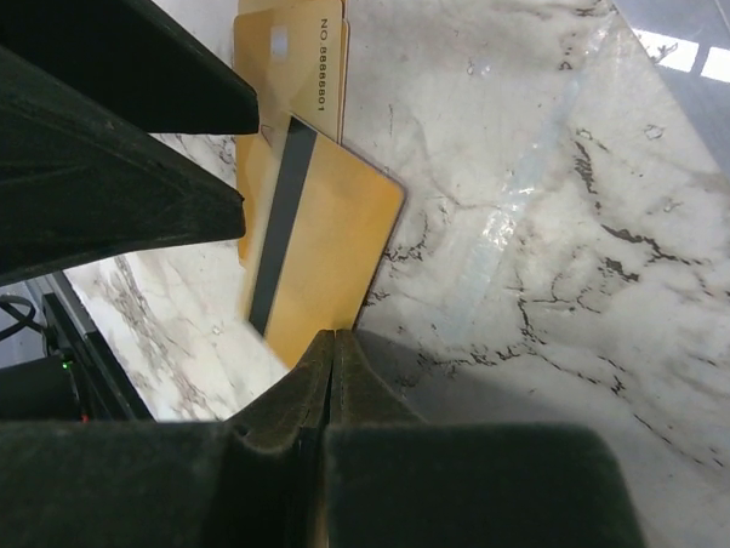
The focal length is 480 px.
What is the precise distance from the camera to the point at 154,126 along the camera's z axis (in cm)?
14.5

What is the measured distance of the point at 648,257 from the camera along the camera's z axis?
8.9 centimetres

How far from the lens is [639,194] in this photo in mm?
88

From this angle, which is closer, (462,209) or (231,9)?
(462,209)

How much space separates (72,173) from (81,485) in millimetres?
85

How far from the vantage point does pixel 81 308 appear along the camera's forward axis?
15.14 inches

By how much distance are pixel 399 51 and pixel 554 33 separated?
0.04 metres

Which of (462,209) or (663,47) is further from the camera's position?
(462,209)

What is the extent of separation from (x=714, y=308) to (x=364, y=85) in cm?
9.6

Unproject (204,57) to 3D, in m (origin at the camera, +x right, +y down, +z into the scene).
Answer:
(-0.045, -0.061, 0.132)

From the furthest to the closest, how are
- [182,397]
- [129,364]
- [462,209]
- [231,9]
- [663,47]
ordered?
1. [129,364]
2. [182,397]
3. [231,9]
4. [462,209]
5. [663,47]

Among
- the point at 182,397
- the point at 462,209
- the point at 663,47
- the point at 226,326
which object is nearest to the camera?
the point at 663,47

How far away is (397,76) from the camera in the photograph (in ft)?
0.40

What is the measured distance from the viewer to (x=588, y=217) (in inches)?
3.75

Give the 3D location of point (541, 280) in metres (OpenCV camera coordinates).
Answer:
(0.039, 0.001, 0.104)

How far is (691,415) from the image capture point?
88mm

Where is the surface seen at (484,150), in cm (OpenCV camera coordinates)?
(2.7, -2.8, 10.8)

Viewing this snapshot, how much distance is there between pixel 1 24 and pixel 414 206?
0.376 ft

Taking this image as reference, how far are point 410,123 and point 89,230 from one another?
82 mm

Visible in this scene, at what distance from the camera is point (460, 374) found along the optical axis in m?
0.12

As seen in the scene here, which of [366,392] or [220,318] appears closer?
[366,392]

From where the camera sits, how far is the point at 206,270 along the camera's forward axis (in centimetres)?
21.3

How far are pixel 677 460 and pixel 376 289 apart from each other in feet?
0.27
